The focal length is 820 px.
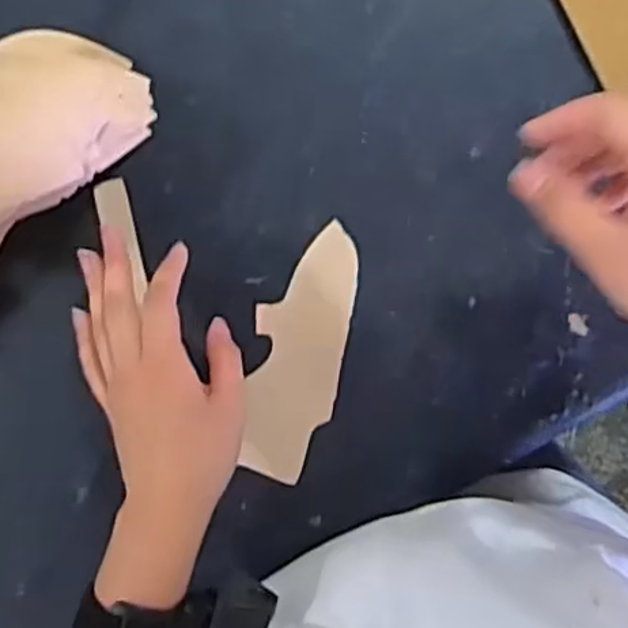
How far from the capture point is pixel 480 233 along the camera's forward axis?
0.50 m

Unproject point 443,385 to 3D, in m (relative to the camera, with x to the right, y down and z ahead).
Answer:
(0.081, 0.045, 0.518)

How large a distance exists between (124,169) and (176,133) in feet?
0.12

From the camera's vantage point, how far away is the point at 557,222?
34.1 cm

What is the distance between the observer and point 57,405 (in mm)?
522

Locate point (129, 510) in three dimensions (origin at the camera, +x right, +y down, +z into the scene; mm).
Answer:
(-97, 104, 435)

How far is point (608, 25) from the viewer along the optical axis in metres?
0.48

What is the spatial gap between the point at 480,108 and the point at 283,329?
18.0cm

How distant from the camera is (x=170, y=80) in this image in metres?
0.49

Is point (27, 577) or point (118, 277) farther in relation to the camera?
point (27, 577)

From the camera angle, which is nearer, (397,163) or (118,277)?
(118,277)

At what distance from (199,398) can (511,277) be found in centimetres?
20.7

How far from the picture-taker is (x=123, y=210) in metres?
0.50

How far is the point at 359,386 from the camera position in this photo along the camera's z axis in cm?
51.9

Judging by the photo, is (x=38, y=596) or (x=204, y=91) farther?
(x=38, y=596)

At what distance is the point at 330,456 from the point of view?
1.719 ft

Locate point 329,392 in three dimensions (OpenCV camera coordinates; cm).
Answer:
(1.0, 4.9, 52.0)

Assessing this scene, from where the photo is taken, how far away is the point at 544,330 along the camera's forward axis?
1.688 feet

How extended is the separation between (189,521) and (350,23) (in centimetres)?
29.8

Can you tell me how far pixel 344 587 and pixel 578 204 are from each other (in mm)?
232

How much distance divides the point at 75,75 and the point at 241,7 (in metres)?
0.10
